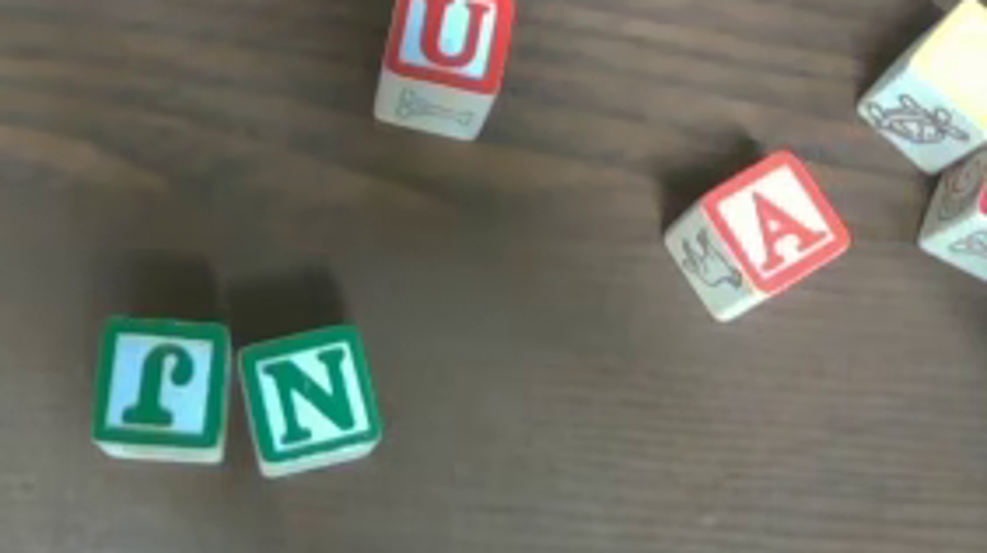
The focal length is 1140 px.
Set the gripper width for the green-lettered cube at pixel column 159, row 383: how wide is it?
3.0cm.
